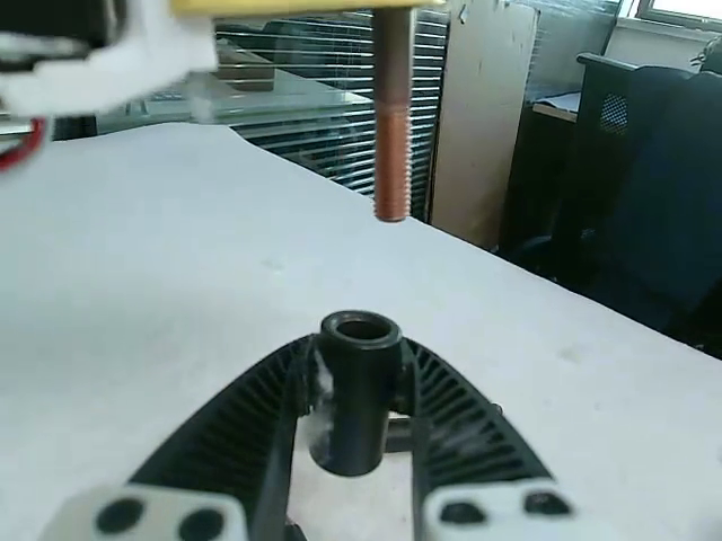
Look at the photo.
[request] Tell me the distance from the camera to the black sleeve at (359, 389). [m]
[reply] ~0.105 metres
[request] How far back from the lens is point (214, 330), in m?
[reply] ~0.339 metres
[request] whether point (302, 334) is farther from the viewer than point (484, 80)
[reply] no
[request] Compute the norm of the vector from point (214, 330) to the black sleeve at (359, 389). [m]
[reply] ~0.255 metres
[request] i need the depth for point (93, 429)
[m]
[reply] ~0.257 metres
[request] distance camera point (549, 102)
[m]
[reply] ~1.409 metres
